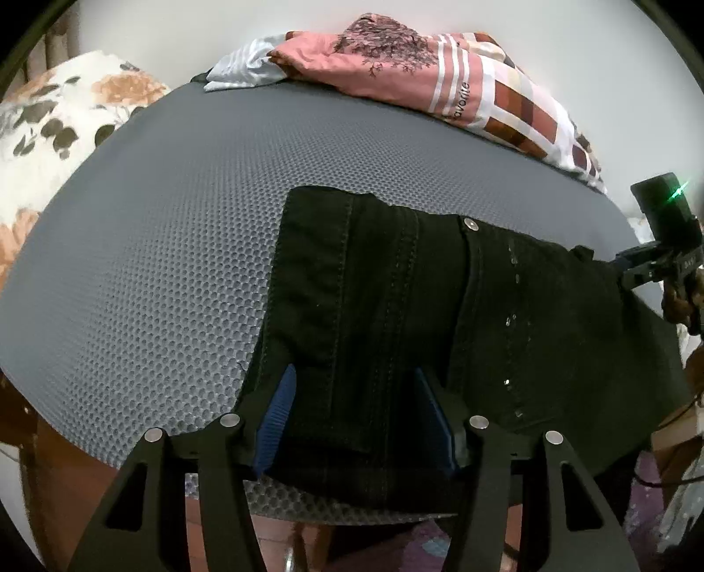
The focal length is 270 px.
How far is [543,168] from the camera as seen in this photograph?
0.378m

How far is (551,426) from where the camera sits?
0.386 feet

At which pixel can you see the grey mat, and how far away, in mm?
(176,247), 162 mm

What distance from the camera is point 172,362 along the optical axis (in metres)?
0.126

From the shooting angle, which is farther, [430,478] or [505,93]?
[505,93]

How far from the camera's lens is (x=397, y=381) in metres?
0.119

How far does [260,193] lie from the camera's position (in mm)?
201

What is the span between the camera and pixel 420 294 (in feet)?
0.436

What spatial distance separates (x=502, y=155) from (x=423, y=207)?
26.4 cm

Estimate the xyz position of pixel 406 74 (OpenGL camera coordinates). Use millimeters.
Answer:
(80, 328, -292)

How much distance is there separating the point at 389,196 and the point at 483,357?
0.520 feet

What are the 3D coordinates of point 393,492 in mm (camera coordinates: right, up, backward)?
(17, -84, -92)

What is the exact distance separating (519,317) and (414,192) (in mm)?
152

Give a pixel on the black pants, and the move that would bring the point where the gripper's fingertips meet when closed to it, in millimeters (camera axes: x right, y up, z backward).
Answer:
(440, 317), offset (44, 24, 0)

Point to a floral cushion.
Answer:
(66, 115)

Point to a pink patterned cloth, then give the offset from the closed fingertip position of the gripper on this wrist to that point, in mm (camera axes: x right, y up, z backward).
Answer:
(431,84), offset (118, 353, -168)

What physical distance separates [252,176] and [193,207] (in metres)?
0.059

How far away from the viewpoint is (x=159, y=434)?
6.0cm

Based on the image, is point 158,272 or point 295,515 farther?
point 158,272

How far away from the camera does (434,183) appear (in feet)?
0.828

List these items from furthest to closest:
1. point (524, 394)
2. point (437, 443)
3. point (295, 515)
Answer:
point (524, 394), point (295, 515), point (437, 443)
